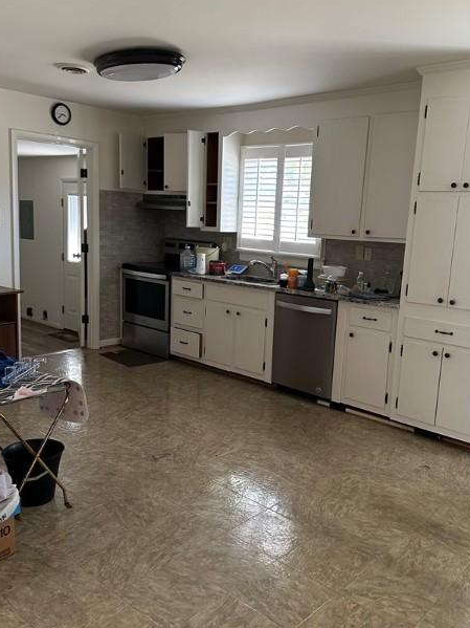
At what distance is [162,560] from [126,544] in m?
0.22

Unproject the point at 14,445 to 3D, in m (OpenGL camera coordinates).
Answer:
(-1.20, -0.71, -2.98)

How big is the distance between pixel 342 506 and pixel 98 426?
189cm

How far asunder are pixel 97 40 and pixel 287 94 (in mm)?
1845

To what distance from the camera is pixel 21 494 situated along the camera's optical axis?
2824mm

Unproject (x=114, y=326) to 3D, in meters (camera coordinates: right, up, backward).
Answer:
(-1.38, -0.14, -6.21)

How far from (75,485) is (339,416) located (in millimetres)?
2116

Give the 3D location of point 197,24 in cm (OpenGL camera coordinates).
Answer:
(-21, 160, -296)

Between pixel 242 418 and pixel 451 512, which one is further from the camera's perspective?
pixel 242 418

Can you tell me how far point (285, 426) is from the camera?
406cm

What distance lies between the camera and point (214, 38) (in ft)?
10.4

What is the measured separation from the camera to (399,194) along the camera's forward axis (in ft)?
13.4

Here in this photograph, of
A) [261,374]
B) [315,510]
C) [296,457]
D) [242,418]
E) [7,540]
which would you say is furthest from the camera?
[261,374]

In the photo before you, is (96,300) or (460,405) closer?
(460,405)

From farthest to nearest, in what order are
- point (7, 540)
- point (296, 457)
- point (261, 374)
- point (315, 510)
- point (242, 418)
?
point (261, 374), point (242, 418), point (296, 457), point (315, 510), point (7, 540)

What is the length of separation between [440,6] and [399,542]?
2.61 m

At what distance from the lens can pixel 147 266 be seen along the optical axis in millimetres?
5864

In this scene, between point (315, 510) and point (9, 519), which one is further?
point (315, 510)

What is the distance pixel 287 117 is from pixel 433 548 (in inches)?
149

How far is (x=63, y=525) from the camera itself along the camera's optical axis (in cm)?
268

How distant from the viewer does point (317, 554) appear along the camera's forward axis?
98.2 inches

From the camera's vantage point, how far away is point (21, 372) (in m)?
2.65

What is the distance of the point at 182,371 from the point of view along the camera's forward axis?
537cm
